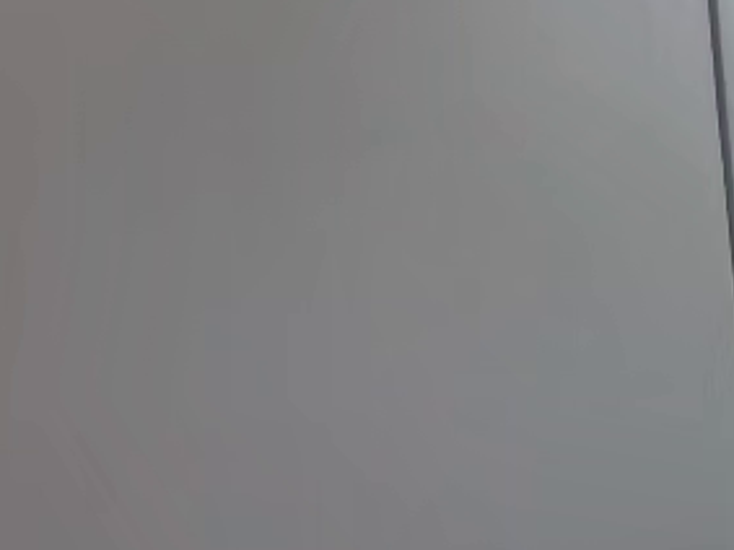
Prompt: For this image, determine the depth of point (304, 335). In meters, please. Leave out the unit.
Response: 0.573

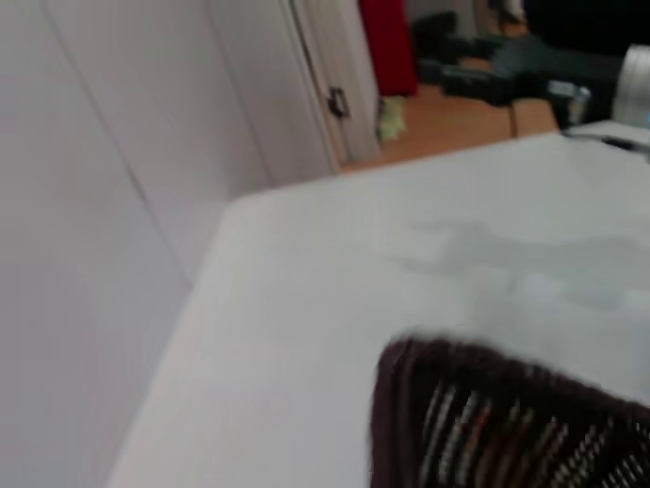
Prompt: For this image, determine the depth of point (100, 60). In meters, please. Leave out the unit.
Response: 0.743

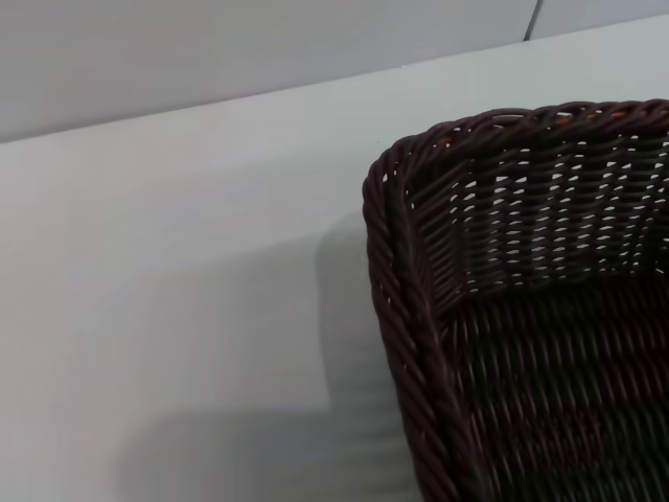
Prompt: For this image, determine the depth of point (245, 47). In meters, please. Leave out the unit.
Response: 0.433

